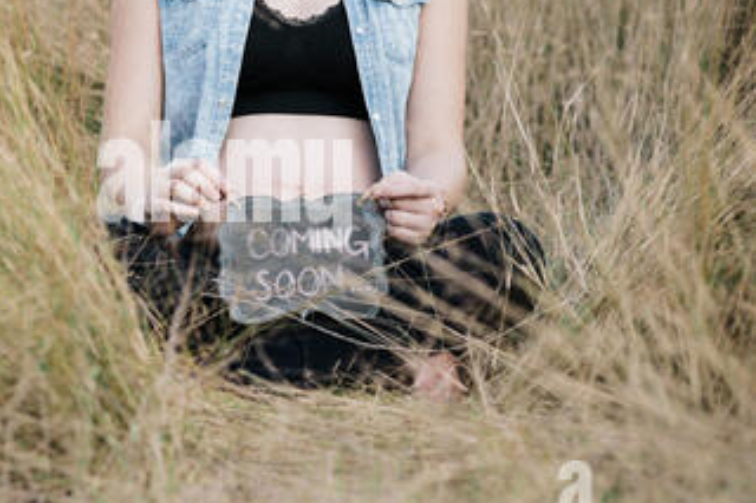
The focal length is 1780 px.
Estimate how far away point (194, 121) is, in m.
2.232
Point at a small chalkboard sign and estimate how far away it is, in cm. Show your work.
Location: (301, 258)
Endpoints: (220, 260), (383, 253)
Size in pixels = √((383 − 220)² + (260 − 253)²) = 163 px
True size ≈ 19.0 cm
Distance from the camera = focal length × true size / size in pixels = 1780 × 19.0 / 163 = 207.5 cm
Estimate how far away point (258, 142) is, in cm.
216.8
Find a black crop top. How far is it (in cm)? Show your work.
Location: (298, 64)
Endpoints: (244, 57), (357, 74)
Size in pixels = √((357 − 244)² + (74 − 57)²) = 114 px
True size ≈ 14.1 cm
Distance from the camera = focal length × true size / size in pixels = 1780 × 14.1 / 114 = 220.2 cm
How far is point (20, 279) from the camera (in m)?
1.823
